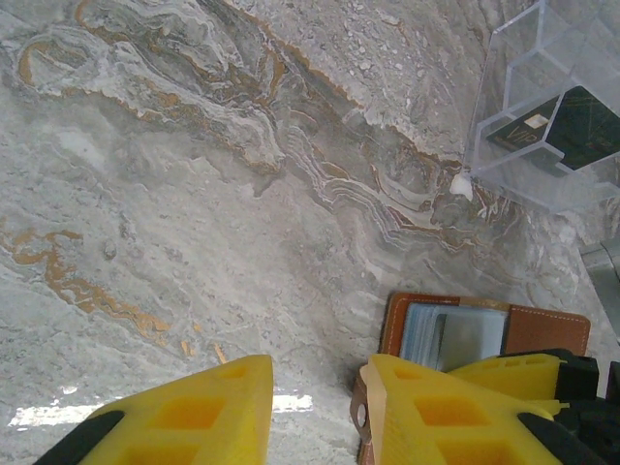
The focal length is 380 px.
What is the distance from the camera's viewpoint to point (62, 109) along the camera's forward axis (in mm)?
131

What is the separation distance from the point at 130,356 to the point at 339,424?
0.118 metres

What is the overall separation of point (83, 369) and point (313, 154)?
0.428 ft

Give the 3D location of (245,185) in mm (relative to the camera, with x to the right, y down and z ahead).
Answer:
(-30, -21, 167)

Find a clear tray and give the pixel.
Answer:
(504, 68)

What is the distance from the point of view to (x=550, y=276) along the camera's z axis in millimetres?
297

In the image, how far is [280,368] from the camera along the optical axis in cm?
18.5

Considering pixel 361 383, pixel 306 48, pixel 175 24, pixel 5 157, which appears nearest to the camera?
pixel 5 157

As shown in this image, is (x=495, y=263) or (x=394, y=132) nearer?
(x=394, y=132)

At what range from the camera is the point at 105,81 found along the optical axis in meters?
0.136

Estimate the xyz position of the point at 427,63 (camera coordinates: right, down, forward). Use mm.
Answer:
(63, -95, 211)

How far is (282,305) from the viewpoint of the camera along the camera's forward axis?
18.2 centimetres

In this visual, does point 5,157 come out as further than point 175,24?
No

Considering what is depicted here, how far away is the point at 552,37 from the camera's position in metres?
0.264

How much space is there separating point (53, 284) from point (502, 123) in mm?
241

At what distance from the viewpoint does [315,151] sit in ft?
0.597

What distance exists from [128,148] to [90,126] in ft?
0.046

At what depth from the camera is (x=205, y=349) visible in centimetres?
16.5
